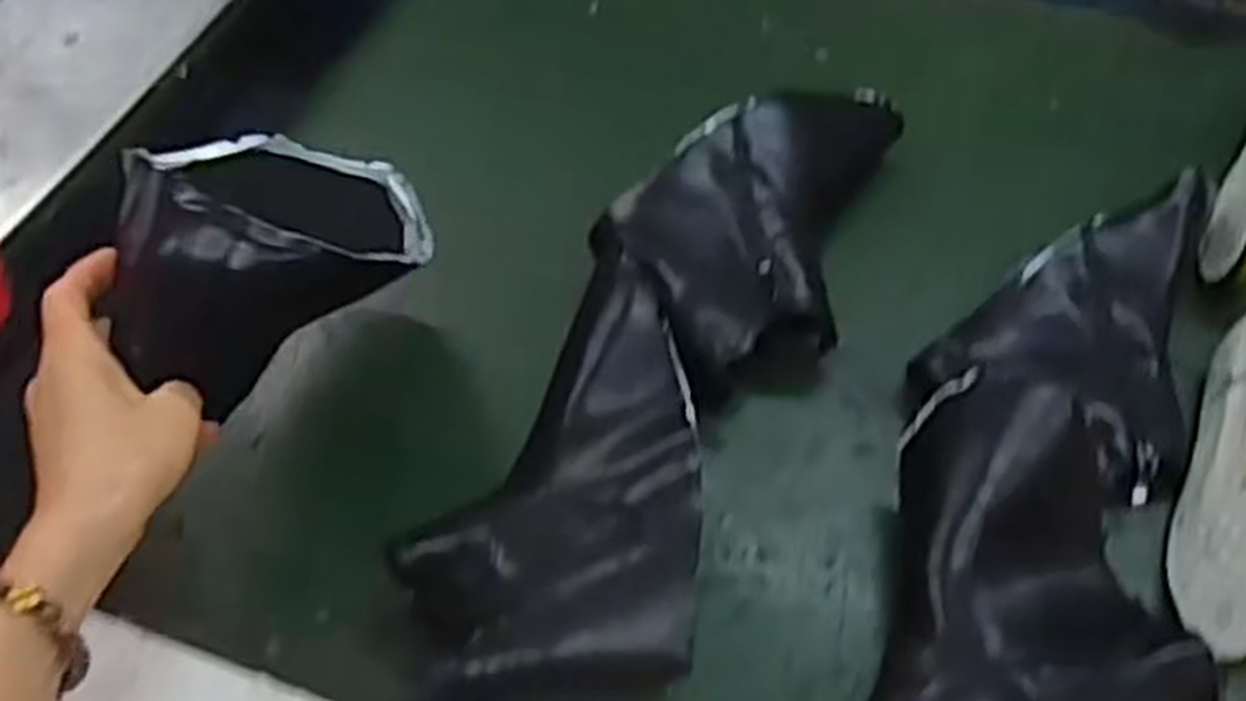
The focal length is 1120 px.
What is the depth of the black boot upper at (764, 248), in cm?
71.2
